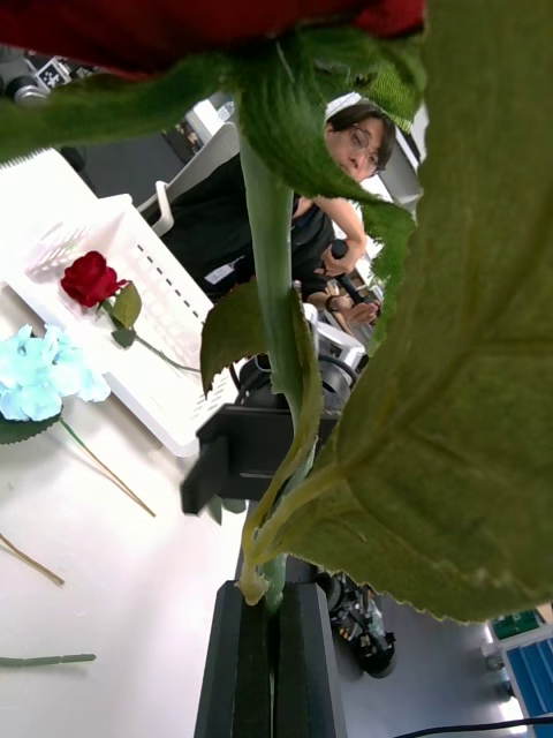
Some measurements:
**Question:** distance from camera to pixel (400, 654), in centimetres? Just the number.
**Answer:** 260.3

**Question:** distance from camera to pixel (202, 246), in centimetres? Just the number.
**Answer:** 117.3

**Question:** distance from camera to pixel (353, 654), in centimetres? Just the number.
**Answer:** 218.3

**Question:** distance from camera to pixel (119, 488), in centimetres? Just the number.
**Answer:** 56.0

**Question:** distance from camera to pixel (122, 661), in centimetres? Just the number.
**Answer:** 44.3

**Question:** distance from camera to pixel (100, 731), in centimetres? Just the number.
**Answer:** 39.2

